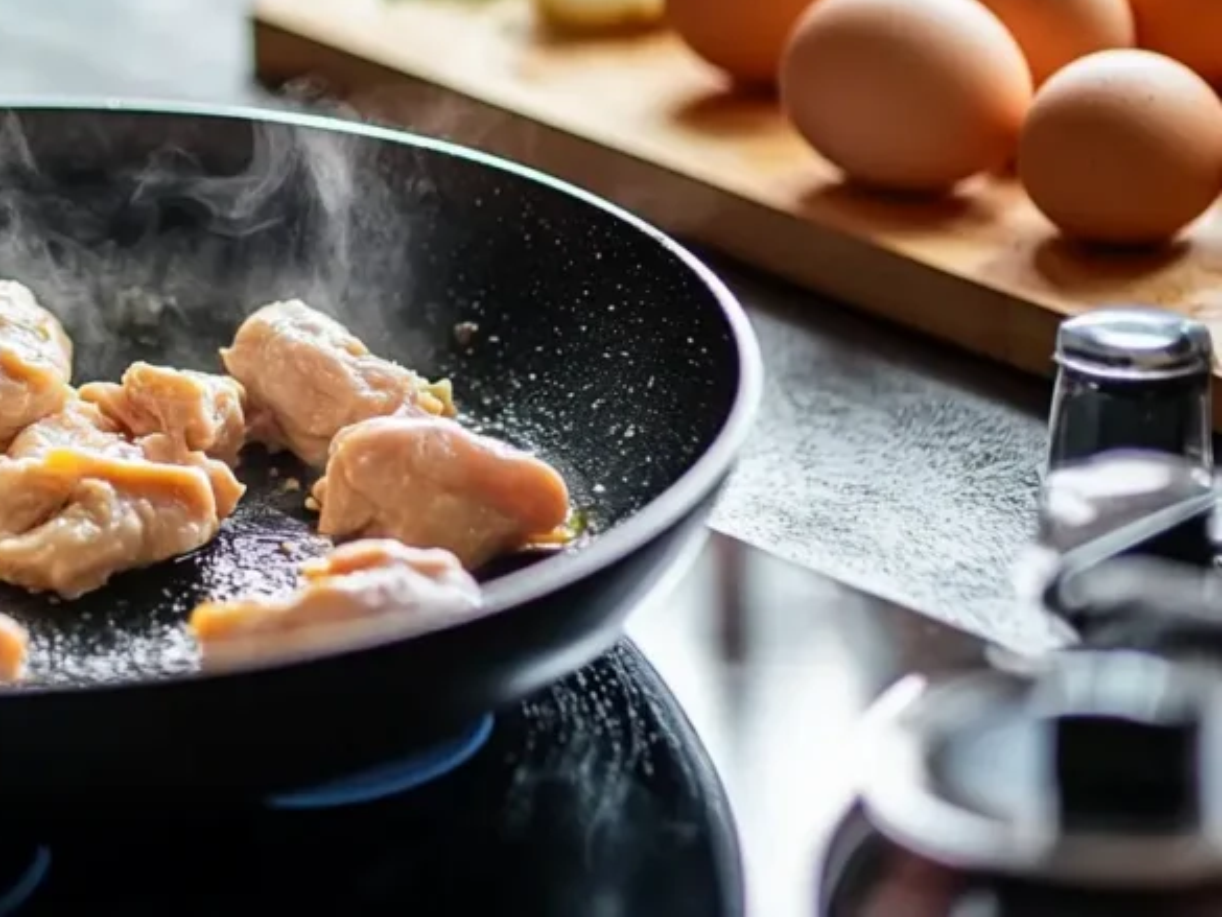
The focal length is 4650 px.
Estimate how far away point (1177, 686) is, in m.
0.842
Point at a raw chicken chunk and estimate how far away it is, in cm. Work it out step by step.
Location: (337, 598)
Endpoints: (193, 633), (462, 567)
Span in pixels = sqrt((462 - 193)**2 + (633 - 567)**2) = 277 px
True span ~ 5.3 cm
Depth = focal length * true span / span in pixels = 4650 * 5.3 / 277 = 89.0 cm
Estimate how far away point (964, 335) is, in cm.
107.2
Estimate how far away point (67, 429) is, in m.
0.986
